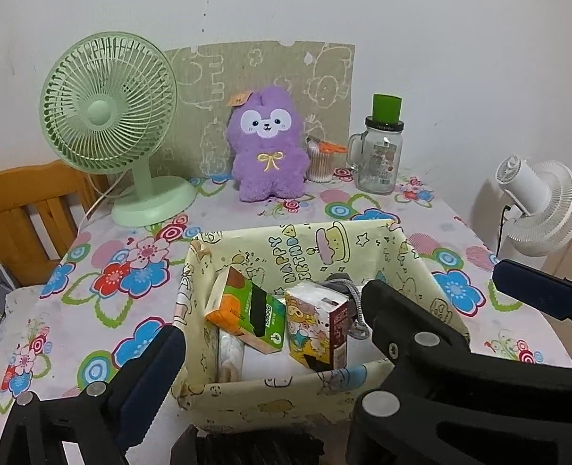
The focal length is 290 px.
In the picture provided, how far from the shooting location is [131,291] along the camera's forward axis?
330 mm

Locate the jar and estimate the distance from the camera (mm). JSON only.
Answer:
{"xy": [380, 158], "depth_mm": 496}

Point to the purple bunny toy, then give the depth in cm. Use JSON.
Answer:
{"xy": [268, 149], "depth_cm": 48.2}

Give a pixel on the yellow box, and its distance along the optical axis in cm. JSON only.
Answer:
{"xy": [285, 394], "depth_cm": 13.9}

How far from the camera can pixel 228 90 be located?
0.527m

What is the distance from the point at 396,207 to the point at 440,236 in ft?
0.335

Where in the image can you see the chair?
(12, 210)

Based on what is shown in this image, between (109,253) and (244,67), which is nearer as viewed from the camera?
(109,253)

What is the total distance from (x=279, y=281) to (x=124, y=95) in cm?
31.0

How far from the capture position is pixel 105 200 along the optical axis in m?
0.542

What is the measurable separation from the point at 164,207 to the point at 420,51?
62.8 cm

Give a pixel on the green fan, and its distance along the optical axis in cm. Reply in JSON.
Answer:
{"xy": [107, 111], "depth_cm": 30.5}

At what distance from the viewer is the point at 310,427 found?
194 mm

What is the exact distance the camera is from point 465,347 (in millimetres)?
58

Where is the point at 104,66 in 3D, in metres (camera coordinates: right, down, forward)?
(-0.238, -0.220, 0.279)

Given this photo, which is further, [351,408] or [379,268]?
[379,268]

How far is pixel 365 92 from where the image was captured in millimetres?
559

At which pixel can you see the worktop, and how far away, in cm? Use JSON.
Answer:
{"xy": [115, 295], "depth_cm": 32.5}

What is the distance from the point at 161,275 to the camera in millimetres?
356

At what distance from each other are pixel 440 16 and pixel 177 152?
2.217 feet

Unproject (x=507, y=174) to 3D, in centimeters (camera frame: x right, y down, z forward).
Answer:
(55.4, -15.5, 56.5)

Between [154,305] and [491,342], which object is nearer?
[491,342]

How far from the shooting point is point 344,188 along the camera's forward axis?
1.816 feet
